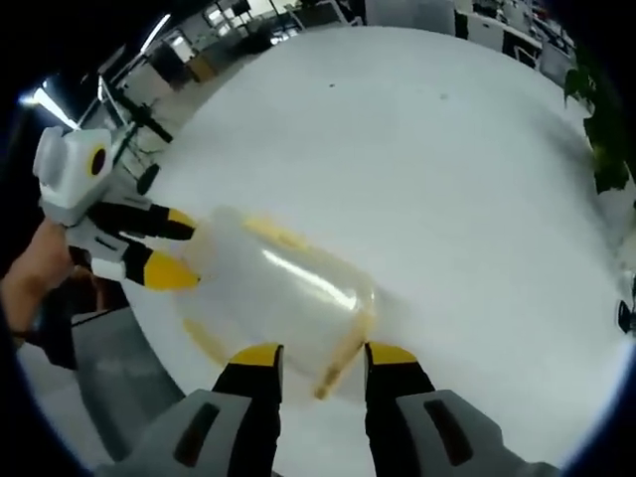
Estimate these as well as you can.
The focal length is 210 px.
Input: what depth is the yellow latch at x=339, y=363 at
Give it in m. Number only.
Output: 0.178
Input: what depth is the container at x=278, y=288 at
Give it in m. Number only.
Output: 0.219
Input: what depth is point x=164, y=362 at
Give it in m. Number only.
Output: 0.234
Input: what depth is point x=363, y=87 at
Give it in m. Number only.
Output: 0.306
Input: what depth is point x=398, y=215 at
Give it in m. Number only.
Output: 0.212
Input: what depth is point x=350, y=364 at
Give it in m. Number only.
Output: 0.175
